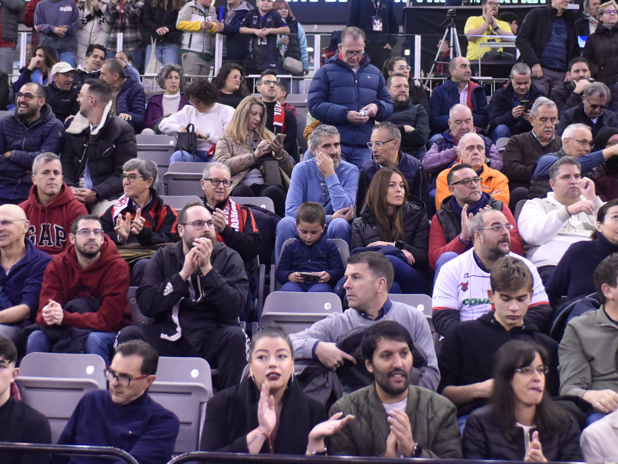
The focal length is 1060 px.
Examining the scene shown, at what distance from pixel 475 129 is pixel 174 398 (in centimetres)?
468

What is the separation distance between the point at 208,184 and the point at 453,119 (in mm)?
2351

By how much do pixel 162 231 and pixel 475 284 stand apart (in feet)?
6.24

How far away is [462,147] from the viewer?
6.66m

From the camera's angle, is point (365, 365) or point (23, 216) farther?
point (23, 216)

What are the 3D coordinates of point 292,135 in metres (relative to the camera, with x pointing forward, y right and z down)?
(8.01, -0.12, -0.73)

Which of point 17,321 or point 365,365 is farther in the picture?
point 17,321

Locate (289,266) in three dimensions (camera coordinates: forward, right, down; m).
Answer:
(6.17, -0.11, 0.20)

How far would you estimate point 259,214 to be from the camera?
6.74 metres

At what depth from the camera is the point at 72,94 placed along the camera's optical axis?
27.5 ft

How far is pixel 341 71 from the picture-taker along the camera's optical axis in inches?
319

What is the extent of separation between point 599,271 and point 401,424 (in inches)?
58.6

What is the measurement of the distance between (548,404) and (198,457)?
1385mm

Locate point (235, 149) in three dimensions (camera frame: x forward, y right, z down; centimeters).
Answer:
(743, -51, -58)

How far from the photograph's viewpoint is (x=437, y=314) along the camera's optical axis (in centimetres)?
549

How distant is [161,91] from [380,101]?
3.04 m

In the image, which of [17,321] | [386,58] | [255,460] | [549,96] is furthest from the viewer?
[386,58]

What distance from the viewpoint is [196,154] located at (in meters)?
8.07

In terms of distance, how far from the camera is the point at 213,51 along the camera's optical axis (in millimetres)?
10462

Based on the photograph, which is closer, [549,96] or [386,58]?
[549,96]

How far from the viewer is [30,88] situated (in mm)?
7394

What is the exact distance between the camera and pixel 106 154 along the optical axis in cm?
732

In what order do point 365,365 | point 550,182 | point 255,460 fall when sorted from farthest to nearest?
point 550,182 → point 365,365 → point 255,460
